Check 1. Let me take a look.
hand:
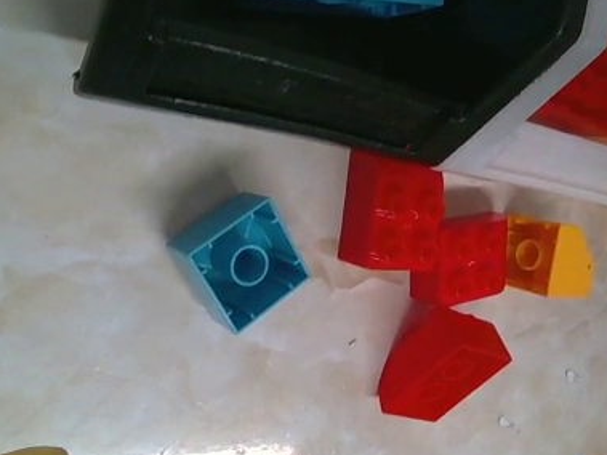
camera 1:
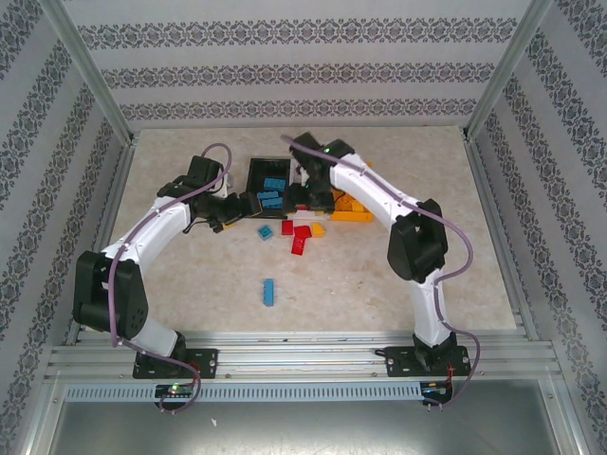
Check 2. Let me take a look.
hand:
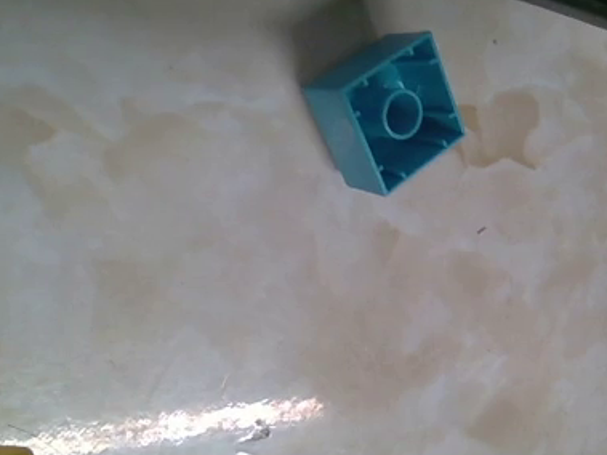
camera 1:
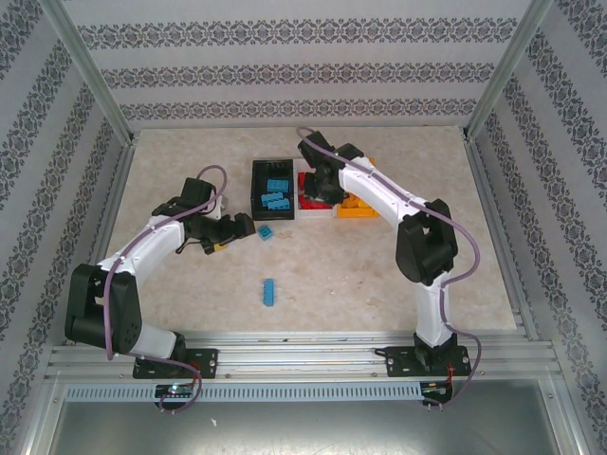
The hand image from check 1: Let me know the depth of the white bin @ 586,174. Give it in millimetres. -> 249 mm.
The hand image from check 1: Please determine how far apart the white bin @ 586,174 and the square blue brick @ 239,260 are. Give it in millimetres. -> 145 mm.
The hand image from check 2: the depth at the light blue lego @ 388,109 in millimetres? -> 174 mm.
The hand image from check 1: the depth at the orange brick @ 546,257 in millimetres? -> 262 mm.
